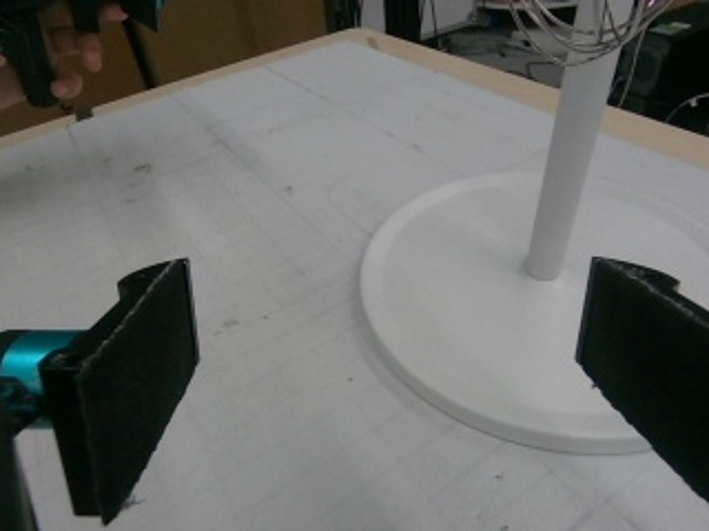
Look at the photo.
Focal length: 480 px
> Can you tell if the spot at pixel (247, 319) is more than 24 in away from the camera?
no
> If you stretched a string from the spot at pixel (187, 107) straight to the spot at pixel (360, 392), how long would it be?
17.3 in
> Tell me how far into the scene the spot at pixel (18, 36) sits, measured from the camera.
11.0 in
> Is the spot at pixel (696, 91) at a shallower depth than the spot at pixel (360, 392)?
no
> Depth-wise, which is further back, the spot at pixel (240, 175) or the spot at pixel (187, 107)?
the spot at pixel (187, 107)
